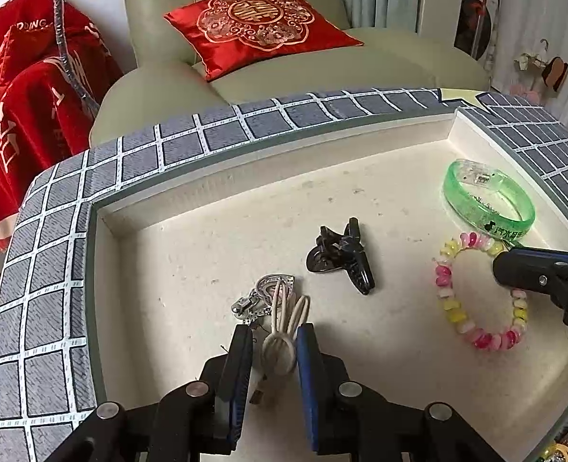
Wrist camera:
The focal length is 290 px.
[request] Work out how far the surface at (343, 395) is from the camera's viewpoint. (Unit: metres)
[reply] approximately 0.071 metres
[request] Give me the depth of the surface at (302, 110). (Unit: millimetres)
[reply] approximately 266 millimetres
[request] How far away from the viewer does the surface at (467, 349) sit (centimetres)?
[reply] approximately 11.8 centimetres
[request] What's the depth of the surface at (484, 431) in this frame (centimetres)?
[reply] approximately 9.1 centimetres
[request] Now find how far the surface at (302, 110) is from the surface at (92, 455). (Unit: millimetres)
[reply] approximately 286 millimetres
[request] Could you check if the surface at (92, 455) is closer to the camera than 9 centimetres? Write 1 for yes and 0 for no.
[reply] 1
